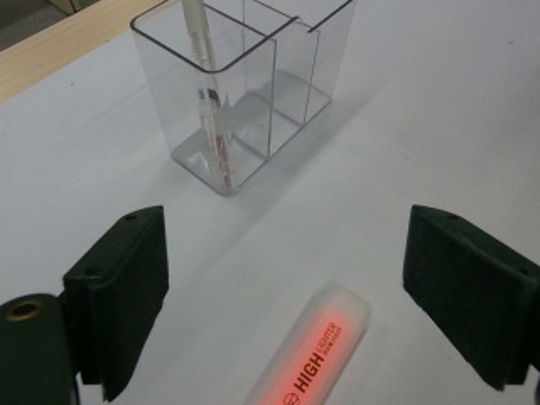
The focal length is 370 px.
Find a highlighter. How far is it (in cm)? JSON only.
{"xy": [299, 375], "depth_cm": 17.6}
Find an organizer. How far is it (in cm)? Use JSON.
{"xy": [235, 105], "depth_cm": 18.4}
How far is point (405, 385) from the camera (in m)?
0.186
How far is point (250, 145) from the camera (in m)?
0.225
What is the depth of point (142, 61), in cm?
19.3
